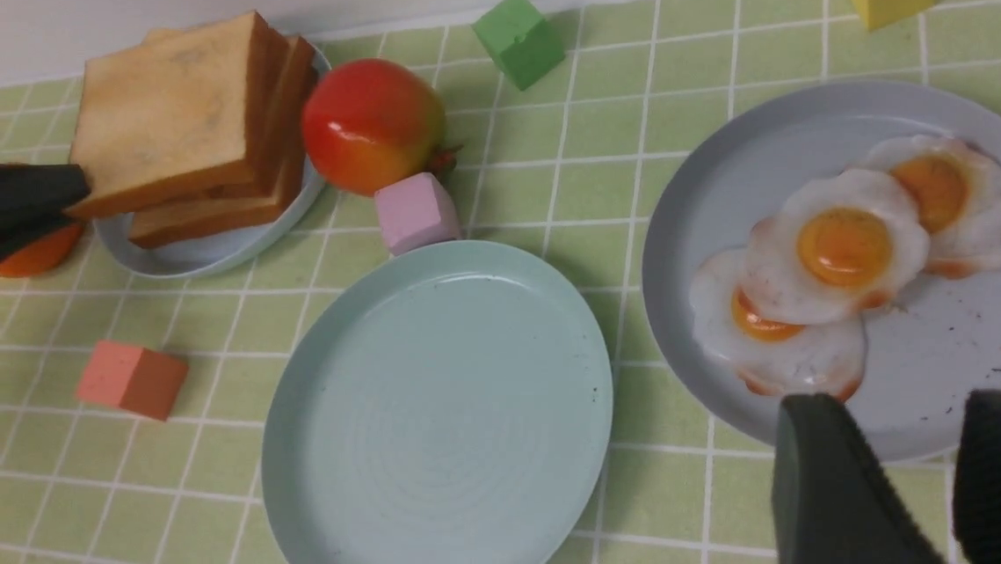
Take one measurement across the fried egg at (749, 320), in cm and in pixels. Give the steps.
Actual span ~ 8.8 cm
Endpoints: (690, 285), (858, 386)
Span in pixels = sqrt((858 - 690)**2 + (386 - 285)**2) = 196 px
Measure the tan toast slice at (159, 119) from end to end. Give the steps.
Actual span ~ 12.7 cm
Endpoints: (72, 142), (272, 91)
Span in pixels = sqrt((272 - 72)**2 + (142 - 91)**2) = 206 px
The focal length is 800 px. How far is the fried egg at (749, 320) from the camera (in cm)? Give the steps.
Distance = focal length * actual span / span in pixels = 800 * 8.8 / 196 = 35.9 cm
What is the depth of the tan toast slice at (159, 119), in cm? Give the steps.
Distance = focal length * actual span / span in pixels = 800 * 12.7 / 206 = 49.3 cm
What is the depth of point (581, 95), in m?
0.471
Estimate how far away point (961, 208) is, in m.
0.358
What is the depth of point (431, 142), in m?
0.446
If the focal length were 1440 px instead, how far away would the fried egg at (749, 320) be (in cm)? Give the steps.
Distance = focal length * actual span / span in pixels = 1440 * 8.8 / 196 = 64.7 cm
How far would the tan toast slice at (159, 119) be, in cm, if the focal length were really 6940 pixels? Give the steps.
Distance = focal length * actual span / span in pixels = 6940 * 12.7 / 206 = 427.9 cm
